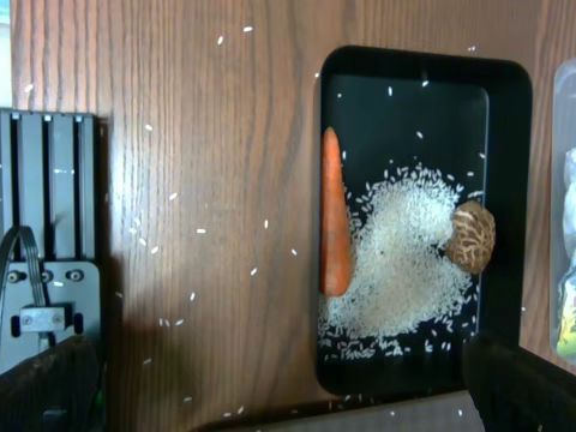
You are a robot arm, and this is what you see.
Can you tell me whether the spot at pixel (540, 346) or the spot at pixel (193, 408) is closer to the camera?
The spot at pixel (193, 408), I think.

The spot at pixel (225, 91) — depth? Roughly is fine.
It's 31 centimetres away.

Distance of the spot at pixel (250, 202) from the lens? Roughly is fine.
32 centimetres, roughly.

Quick one: depth of the spot at pixel (492, 202)? Roughly is fine.
Maybe 36 centimetres.

Which is at a greater distance from the camera, the spot at pixel (487, 75) or the spot at pixel (17, 385)?
That's the spot at pixel (487, 75).

Straight-line distance, the spot at pixel (17, 385) to the spot at pixel (225, 91)? Roughly is fine.
Close to 27 centimetres.

